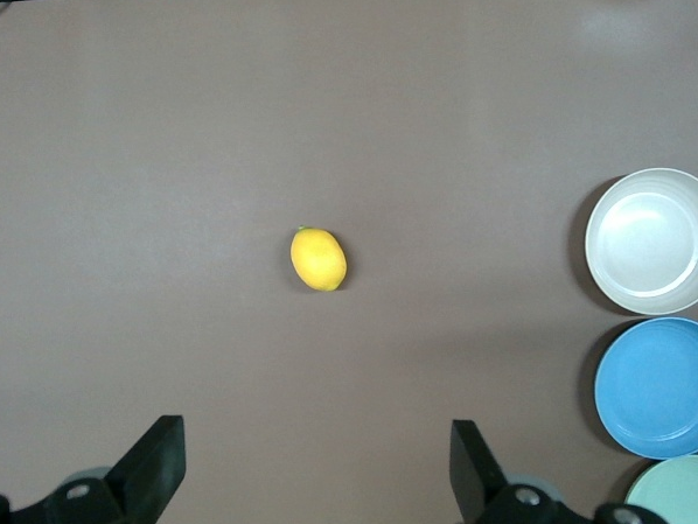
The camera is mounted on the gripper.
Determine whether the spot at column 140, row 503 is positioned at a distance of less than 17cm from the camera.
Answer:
yes
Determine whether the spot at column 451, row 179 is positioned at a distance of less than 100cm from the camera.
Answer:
yes
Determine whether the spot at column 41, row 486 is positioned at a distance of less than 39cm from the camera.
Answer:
no
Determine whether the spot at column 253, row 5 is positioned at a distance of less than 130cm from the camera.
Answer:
yes
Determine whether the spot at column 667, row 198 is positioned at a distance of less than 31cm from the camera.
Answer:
no
